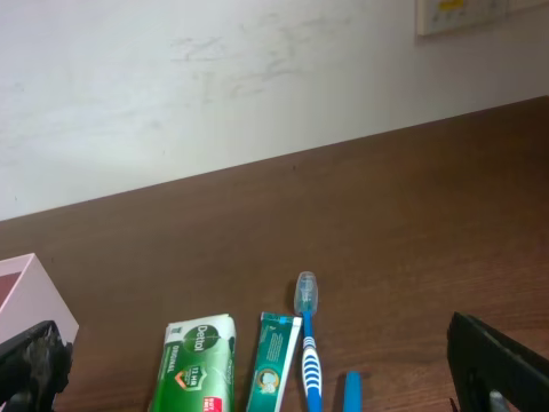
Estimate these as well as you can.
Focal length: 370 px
Report the depth value at the surface at (140,327).
A) 0.24 m
B) 0.17 m
C) 0.34 m
C
how far away is the surface at (344,201) from the camera in this shot
A) 0.24 m
B) 0.12 m
C) 0.94 m
D) 0.47 m
D
Need depth of the surface at (547,292) from the camera.
A) 0.16 m
B) 0.31 m
C) 0.60 m
D) 1.15 m
B
Where along the depth axis is the surface at (483,242), counting from the camera?
A) 0.37 m
B) 0.22 m
A
is the surface at (370,319) behind the surface at (267,208) depth-wise
A) No
B) Yes
A
what is distance of the surface at (279,197) to the camera
A) 0.51 m
B) 0.36 m
A
